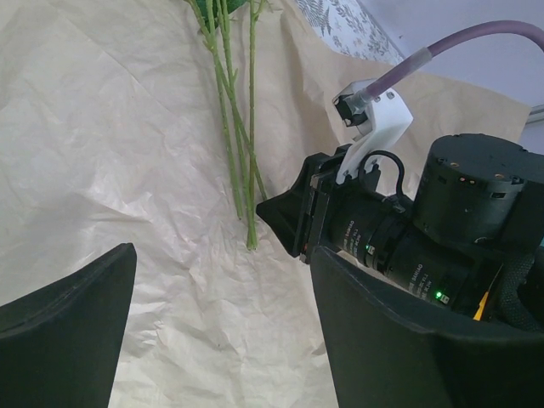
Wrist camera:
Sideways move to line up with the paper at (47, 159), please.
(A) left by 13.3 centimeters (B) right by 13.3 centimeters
(A)
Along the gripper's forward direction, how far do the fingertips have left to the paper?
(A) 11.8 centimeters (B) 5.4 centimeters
(A)
